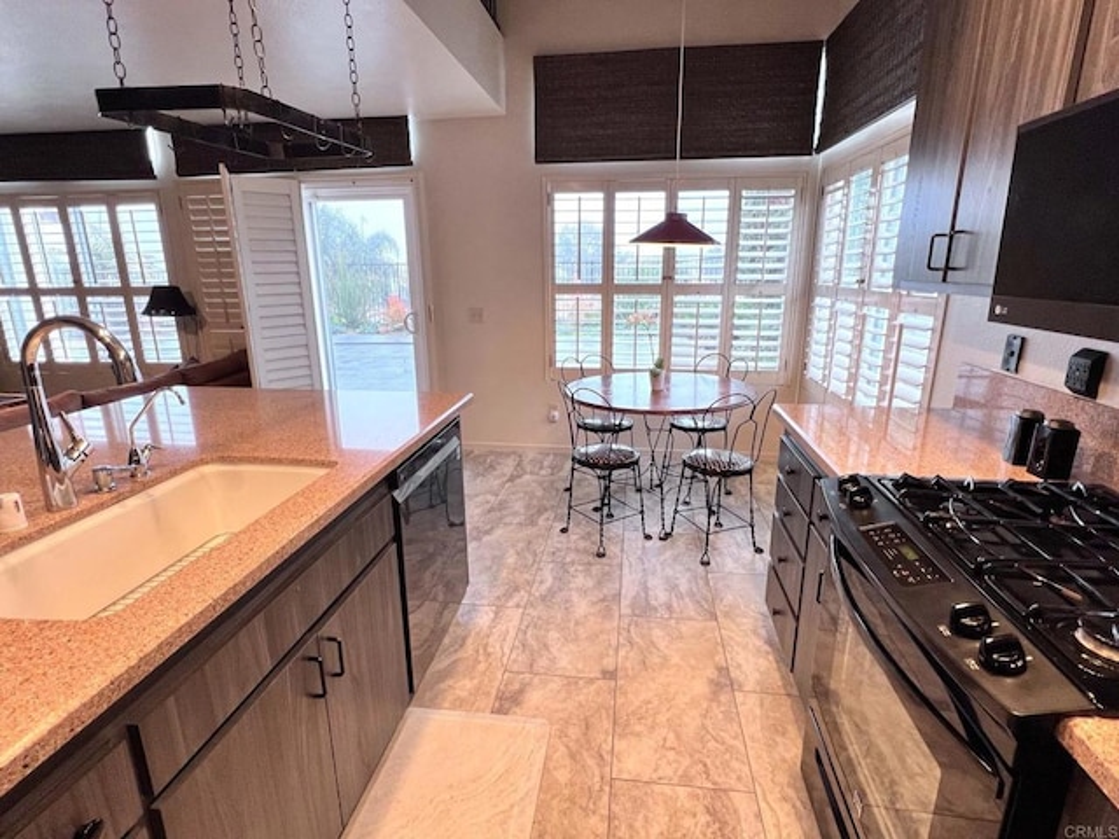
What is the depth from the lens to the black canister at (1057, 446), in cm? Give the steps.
Edge pixels: (1060, 418), (1047, 480)
True size parallel to the image plane ≈ 16.6 cm
Apparent size = √((1060 - 1047)² + (480 - 418)²) = 63 px
Focal length ≈ 580 px
Distance from the camera = focal length × true size / apparent size = 580 × 16.6 / 63 = 152.8 cm
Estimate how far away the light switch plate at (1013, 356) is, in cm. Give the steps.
Edge pixels: (1017, 334), (1007, 373)
True size parallel to the image plane ≈ 13.1 cm
Apparent size = √((1017 - 1007)² + (373 - 334)²) = 40 px
Distance from the camera = focal length × true size / apparent size = 580 × 13.1 / 40 = 189.9 cm
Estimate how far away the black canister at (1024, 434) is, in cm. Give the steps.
Edge pixels: (1031, 409), (1009, 464)
True size parallel to the image plane ≈ 17.0 cm
Apparent size = √((1031 - 1009)² + (464 - 409)²) = 59 px
Distance from the camera = focal length × true size / apparent size = 580 × 17.0 / 59 = 167.1 cm
